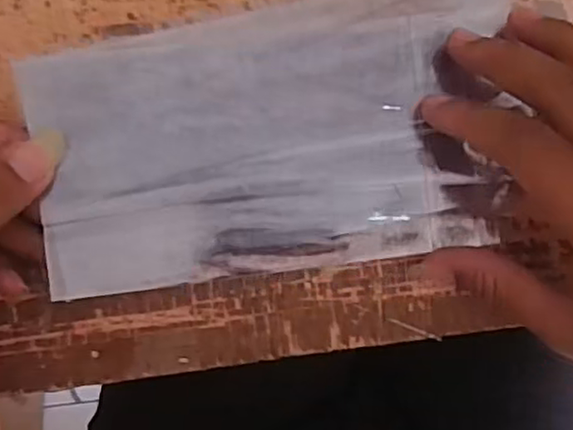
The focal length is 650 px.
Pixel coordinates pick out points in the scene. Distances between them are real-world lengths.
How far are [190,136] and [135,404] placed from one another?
0.312m

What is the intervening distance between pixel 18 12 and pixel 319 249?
176 mm

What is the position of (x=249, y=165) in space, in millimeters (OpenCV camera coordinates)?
(-16, -22, 292)

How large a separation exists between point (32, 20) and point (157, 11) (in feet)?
0.192

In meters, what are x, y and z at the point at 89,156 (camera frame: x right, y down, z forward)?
(-0.086, -0.025, 0.289)

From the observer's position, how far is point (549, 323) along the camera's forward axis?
26.4 centimetres

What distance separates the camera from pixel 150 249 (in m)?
0.285

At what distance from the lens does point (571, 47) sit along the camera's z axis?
10.71 inches

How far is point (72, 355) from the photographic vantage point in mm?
310

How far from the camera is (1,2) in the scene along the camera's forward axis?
30.8 cm

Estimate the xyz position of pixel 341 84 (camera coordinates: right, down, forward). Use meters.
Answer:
(0.024, -0.057, 0.297)

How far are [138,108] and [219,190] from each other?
0.165 feet

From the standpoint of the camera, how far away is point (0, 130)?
0.934ft

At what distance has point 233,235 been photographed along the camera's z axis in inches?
11.38

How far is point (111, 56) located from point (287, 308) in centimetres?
13.9

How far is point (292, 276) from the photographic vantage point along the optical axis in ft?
1.015

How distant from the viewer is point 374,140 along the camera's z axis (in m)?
0.297
